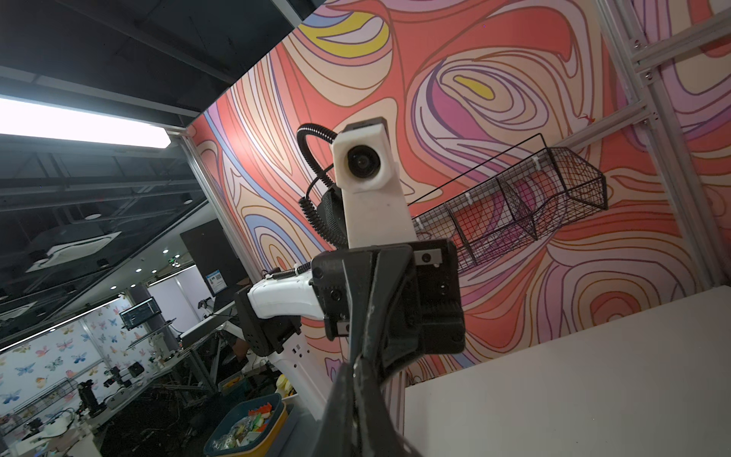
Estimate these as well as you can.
Checking the point at [651, 406] against the point at [478, 273], the one with less depth is the point at [651, 406].
The depth of the point at [220, 274] is 886 millimeters.
In this image, the depth of the point at [525, 389] is roughly 532 millimeters.
The 3D distance between the point at [478, 273] and the point at [220, 274] comes to 821 millimeters.
The point at [492, 39] is at a depth of 572 millimeters.
The real-world distance between the point at [651, 406] and the point at [492, 39] is approximately 697 millimeters.
The point at [581, 266] appears at a camera distance of 621 millimeters.
